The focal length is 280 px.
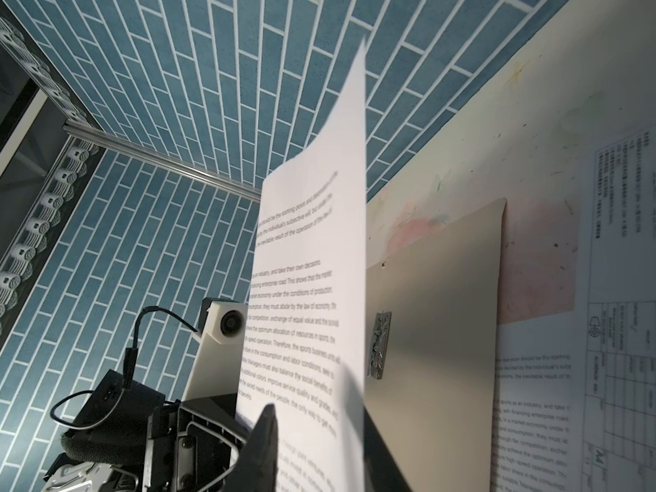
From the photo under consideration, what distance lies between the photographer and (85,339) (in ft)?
2.414

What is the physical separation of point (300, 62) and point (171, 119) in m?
0.431

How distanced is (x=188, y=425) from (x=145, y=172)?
0.957 m

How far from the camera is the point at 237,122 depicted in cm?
65.6

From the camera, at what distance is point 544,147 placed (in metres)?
0.288

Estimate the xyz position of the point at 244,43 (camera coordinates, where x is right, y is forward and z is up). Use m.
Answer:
(-0.143, 0.467, 0.319)

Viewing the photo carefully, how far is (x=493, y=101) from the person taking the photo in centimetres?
39.2

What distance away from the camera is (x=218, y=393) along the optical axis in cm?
20.9

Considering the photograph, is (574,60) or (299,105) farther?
(299,105)

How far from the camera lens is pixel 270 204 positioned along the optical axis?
172 mm

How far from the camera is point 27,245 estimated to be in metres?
0.748

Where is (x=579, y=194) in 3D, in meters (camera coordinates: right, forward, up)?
(0.201, 0.239, 0.039)

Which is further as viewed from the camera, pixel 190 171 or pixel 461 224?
pixel 190 171

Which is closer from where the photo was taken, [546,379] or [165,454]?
[165,454]

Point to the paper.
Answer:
(305, 298)

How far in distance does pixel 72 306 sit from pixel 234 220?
52.6 cm

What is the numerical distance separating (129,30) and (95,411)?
598mm

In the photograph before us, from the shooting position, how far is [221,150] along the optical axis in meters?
0.788
